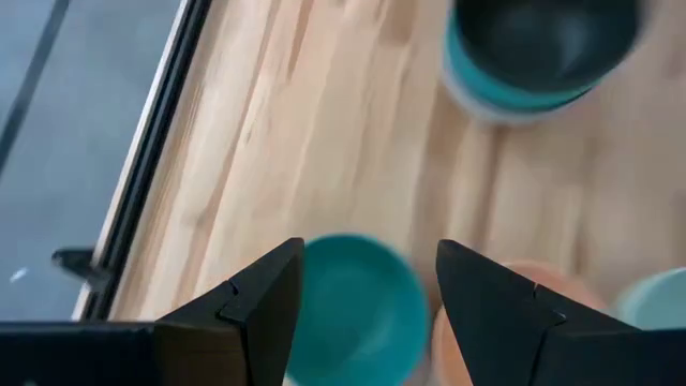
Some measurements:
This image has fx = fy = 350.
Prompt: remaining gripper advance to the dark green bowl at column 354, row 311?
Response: 21.0 centimeters or so.

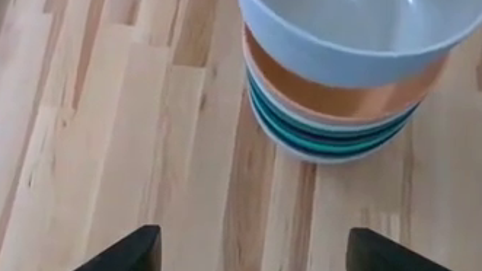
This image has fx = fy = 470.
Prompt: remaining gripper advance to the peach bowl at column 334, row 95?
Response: 20.5 centimeters or so.

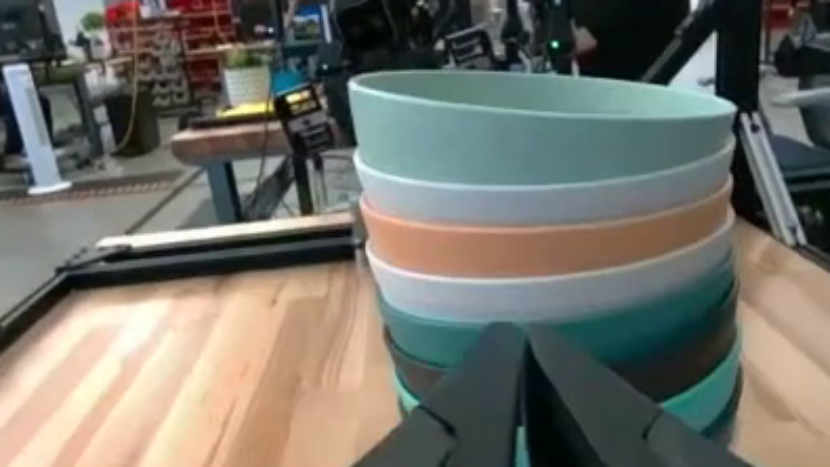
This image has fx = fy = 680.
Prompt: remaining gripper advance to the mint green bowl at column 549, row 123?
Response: 11.0 centimeters or so.

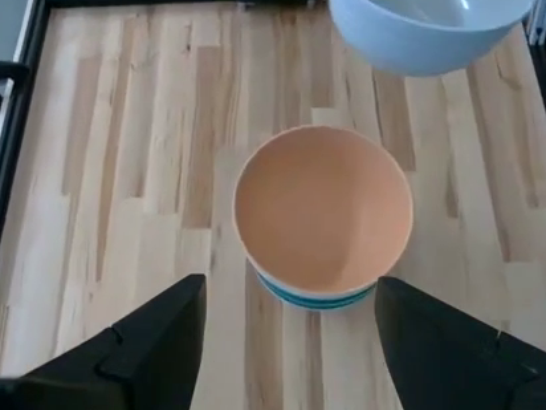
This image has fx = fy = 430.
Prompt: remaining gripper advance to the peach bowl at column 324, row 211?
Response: 27.6 centimeters or so.

